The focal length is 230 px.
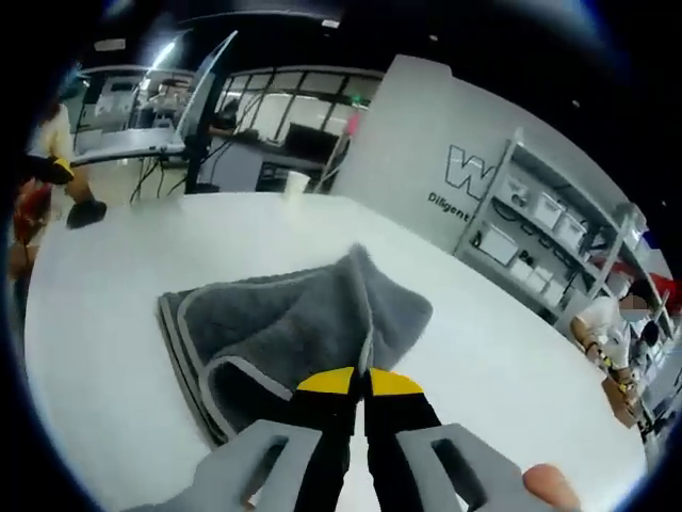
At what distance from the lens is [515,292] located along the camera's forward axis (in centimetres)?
210.6

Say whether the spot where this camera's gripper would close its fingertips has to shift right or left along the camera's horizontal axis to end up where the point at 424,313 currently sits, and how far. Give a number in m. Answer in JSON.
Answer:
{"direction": "right", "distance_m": 0.097}

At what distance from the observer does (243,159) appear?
1.803 metres

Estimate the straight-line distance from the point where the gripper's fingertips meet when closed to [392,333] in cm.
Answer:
14.6

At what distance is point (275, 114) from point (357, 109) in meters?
2.244

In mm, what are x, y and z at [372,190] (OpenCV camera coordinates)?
(236, -932, 2664)

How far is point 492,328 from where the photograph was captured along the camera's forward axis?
1.516ft

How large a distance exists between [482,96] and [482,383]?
298.3 centimetres

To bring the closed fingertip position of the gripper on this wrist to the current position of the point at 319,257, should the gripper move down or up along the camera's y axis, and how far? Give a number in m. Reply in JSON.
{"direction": "up", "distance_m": 0.071}

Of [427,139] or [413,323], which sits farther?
[427,139]

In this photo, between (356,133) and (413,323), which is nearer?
(413,323)

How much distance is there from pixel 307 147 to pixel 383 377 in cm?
354.6

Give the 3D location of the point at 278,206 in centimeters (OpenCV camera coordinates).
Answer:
(-20.5, -16.4, 58.2)

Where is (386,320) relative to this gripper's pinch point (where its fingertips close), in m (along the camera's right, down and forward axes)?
(0.031, 0.014, 0.153)

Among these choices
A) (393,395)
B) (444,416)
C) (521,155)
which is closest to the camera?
(393,395)

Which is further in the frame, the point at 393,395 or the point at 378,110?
the point at 378,110

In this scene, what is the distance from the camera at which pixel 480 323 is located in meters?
0.455

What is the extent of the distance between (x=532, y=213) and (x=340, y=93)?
3310 millimetres

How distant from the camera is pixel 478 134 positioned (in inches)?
77.99

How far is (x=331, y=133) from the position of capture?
2.874m

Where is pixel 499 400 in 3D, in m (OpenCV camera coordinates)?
(0.226, 0.208, 0.248)

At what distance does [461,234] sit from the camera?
2366 millimetres

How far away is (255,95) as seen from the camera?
3594mm

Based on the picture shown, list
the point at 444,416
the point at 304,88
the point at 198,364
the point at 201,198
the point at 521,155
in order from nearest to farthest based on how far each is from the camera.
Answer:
1. the point at 198,364
2. the point at 444,416
3. the point at 201,198
4. the point at 521,155
5. the point at 304,88

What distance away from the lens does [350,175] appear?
2681 millimetres

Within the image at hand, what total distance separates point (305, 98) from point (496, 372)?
446.8 cm

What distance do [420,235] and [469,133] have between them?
4.600ft
